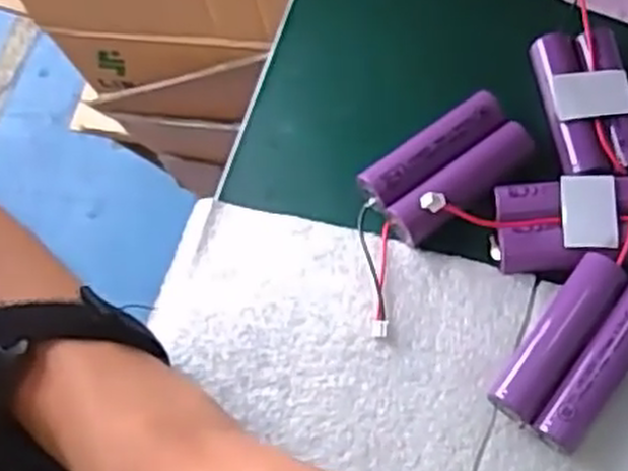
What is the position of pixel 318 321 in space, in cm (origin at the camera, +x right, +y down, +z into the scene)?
(0.3, 3.3, 30.7)

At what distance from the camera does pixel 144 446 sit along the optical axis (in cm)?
23.7

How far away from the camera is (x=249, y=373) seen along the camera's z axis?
303 mm

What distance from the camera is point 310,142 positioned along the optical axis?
1.139 ft

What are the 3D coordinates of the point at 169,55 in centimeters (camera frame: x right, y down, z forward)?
(-12.2, -15.6, 75.7)

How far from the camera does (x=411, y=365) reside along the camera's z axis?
0.963 ft

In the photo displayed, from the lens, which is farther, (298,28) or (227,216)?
(298,28)

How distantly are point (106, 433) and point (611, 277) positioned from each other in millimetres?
178

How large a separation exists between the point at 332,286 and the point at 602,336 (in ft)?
0.341

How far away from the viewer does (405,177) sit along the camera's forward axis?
0.313 m

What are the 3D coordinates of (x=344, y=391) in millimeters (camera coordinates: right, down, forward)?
(12, 58, 294)

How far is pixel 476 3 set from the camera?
14.51 inches

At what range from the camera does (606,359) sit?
0.869 ft

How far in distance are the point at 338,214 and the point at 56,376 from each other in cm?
12.6

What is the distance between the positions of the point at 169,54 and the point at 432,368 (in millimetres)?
536

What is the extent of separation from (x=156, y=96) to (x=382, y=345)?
536 mm

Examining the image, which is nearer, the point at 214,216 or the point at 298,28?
the point at 214,216

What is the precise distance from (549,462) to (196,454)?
4.93 inches

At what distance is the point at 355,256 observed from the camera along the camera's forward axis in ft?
1.034

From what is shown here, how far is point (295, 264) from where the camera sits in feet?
1.049
